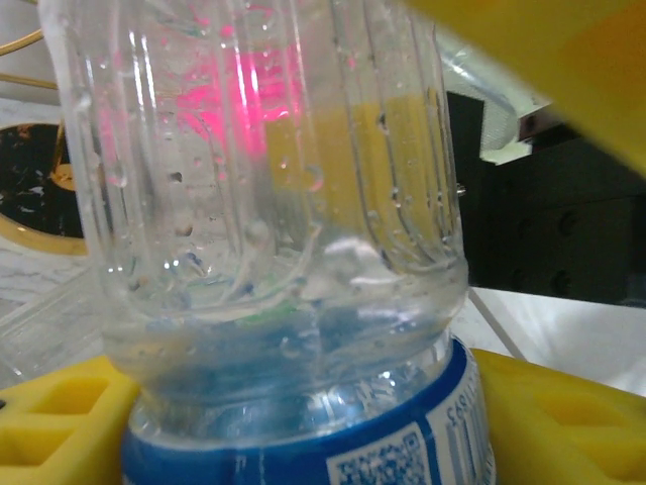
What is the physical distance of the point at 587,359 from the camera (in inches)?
23.38

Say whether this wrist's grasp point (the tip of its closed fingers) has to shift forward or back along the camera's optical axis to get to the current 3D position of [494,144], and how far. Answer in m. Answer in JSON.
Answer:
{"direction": "forward", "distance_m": 0.255}

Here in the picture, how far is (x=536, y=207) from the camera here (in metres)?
0.115

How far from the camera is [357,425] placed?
0.119 ft

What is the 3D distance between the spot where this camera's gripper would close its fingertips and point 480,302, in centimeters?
65.0

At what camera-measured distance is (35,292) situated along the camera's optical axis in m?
0.308

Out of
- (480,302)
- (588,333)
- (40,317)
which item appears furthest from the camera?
(480,302)

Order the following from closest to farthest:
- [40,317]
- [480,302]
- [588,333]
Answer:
[40,317] < [588,333] < [480,302]

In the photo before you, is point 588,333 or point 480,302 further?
point 480,302

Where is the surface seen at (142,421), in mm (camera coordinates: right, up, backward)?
(-28, -28, -61)

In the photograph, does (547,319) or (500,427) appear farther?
(547,319)

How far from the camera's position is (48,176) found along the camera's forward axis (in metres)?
0.357

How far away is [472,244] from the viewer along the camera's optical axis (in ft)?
0.445

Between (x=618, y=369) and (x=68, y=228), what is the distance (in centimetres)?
71.6

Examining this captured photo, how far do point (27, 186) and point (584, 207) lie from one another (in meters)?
0.403

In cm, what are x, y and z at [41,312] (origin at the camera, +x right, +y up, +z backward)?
(-21.5, -5.5, -30.0)

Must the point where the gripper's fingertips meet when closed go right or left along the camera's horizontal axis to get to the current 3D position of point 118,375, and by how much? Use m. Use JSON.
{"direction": "left", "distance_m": 0.039}

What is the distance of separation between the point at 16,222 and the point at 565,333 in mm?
713

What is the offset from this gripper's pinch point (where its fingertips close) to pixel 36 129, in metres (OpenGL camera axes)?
(-0.279, 0.138, -0.286)

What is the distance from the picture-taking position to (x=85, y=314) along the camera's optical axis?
0.317m

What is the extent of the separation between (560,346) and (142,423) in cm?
70.4

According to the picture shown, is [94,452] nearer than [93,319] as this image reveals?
Yes

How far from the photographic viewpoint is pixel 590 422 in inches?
2.49

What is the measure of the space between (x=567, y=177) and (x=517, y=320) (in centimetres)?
63.5

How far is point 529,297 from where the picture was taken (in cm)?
64.7

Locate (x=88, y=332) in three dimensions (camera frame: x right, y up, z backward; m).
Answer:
(-0.184, -0.072, -0.308)

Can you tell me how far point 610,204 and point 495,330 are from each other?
0.609 m
